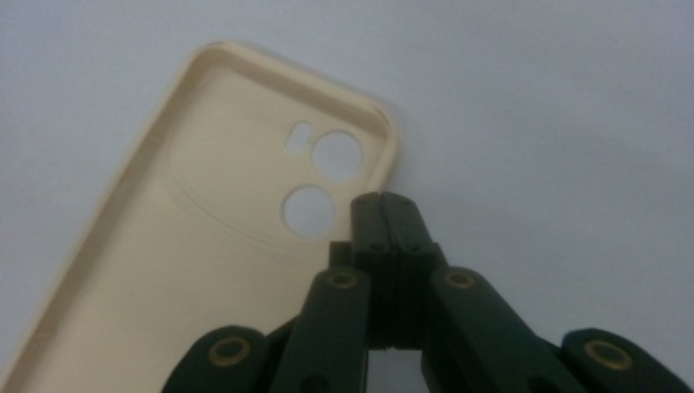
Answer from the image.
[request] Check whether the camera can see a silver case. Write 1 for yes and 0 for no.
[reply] 0
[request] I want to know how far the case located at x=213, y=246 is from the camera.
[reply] 12.2cm or so.
